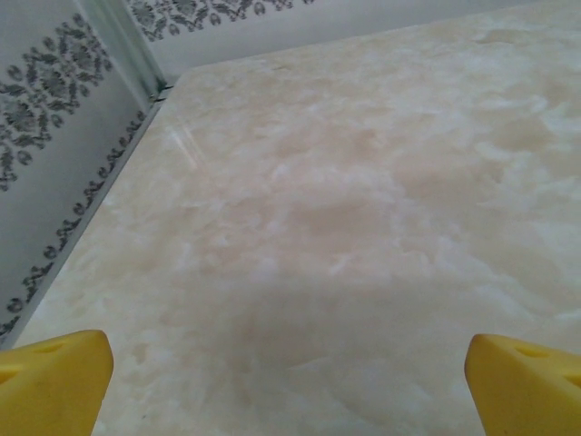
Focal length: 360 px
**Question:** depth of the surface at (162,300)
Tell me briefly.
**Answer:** Depth: 0.243 m.

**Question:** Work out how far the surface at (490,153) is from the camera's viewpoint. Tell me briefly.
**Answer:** 0.247 m from the camera.

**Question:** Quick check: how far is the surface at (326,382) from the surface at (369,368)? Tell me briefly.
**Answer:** About 0.023 m apart.

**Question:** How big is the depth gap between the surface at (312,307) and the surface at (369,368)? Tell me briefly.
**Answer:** About 0.030 m.

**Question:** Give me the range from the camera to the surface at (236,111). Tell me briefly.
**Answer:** Looks like 0.374 m.

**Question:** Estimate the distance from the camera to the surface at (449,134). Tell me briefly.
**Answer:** 0.269 m or so.

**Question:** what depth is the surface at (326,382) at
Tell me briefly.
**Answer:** Around 0.181 m.

